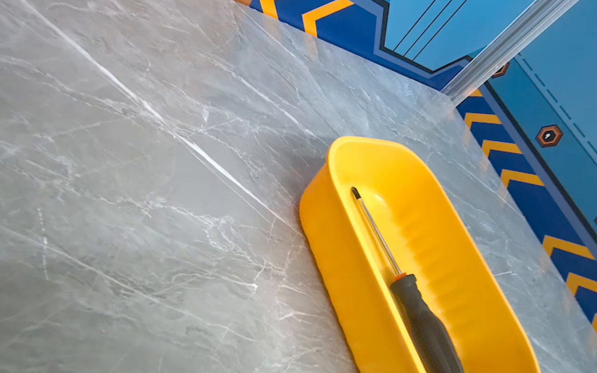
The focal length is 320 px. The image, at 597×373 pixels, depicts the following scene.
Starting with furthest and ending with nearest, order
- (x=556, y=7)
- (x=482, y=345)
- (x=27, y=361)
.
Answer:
(x=556, y=7)
(x=482, y=345)
(x=27, y=361)

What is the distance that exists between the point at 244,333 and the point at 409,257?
21.4cm

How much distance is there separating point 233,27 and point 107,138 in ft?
0.770

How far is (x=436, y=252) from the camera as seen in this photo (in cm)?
33.5

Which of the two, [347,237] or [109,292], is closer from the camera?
[109,292]

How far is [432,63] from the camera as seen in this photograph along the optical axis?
2.473ft

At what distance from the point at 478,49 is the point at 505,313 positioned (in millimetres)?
675

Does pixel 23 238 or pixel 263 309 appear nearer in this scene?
pixel 23 238

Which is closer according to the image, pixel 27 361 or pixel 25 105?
pixel 27 361

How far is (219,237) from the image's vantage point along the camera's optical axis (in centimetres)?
23.6

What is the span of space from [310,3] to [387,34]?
0.185m

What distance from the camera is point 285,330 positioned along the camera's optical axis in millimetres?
223

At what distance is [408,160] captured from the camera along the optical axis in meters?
0.340

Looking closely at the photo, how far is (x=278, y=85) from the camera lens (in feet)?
1.289

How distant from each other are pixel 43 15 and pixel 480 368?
1.534ft

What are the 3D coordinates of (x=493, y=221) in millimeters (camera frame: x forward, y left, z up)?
(552, -342, -59)

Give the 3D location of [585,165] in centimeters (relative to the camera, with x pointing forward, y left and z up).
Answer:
(65.4, -59.1, 3.8)

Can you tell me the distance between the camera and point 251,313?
21.7cm

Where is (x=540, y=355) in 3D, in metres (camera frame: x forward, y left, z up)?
(0.406, -0.327, -0.214)

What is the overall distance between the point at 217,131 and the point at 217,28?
0.498 ft

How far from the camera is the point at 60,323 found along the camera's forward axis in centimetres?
15.8

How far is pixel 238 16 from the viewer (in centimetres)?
42.3

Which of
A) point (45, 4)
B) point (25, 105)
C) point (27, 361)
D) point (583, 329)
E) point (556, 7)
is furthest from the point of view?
point (556, 7)
